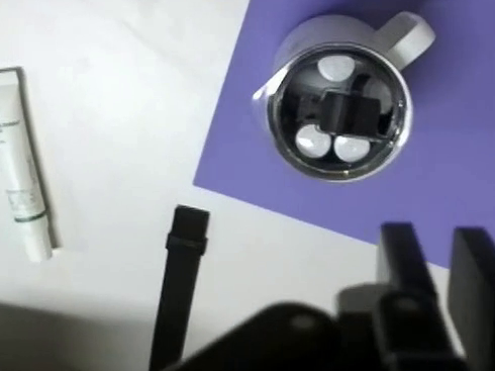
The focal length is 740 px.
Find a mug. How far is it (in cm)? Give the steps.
Position in the image: (332, 103)
Endpoints: (274, 72), (412, 107)
Span in pixels = sqrt((412 - 274)^2 + (107 - 72)^2) = 142 px
True span ≈ 8.1 cm
Distance = focal length * true span / span in pixels = 740 * 8.1 / 142 = 42.2 cm
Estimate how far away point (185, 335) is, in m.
0.606
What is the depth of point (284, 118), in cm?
44.1
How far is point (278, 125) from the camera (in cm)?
43.4
